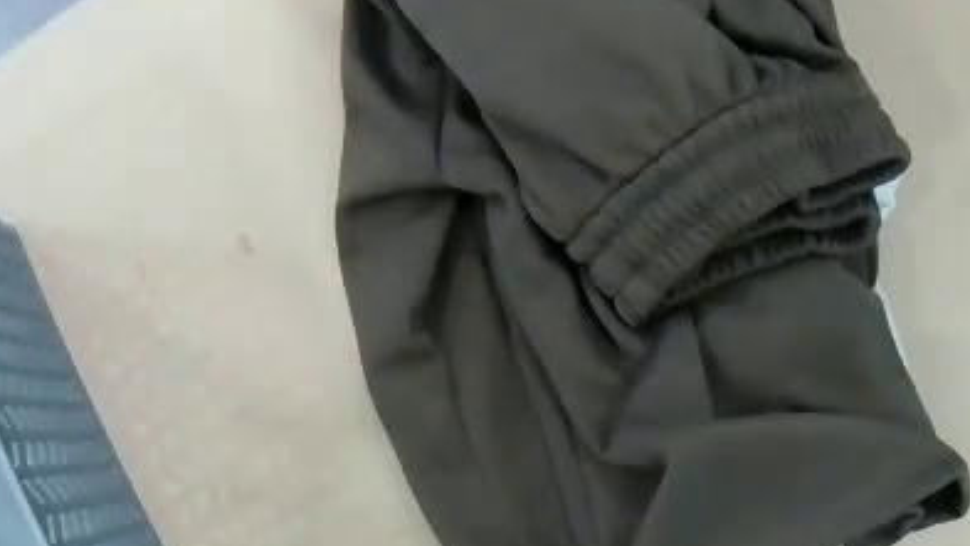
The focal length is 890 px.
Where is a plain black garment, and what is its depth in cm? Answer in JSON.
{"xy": [620, 144], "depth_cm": 34.9}
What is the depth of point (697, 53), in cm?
34.3
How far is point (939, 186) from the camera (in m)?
0.46
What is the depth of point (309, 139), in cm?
43.2
